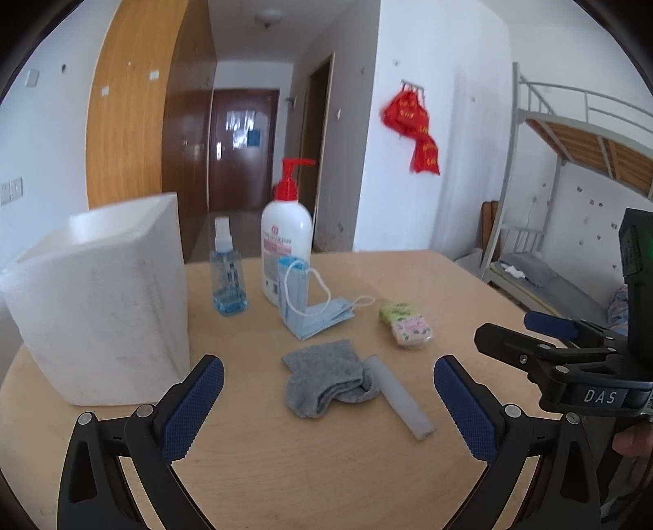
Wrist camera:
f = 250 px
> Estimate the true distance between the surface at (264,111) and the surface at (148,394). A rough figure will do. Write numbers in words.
Four hundred nine centimetres.
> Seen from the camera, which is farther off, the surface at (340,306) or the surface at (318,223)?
The surface at (318,223).
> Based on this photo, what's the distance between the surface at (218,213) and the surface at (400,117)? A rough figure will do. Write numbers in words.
Three hundred sixteen centimetres.
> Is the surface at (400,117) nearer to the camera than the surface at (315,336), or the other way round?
The surface at (315,336).
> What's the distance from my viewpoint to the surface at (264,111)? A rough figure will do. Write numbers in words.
Three hundred ten centimetres.
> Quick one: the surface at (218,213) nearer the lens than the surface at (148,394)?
Nope.
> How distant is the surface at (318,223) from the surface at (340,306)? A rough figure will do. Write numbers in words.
Two hundred twelve centimetres.
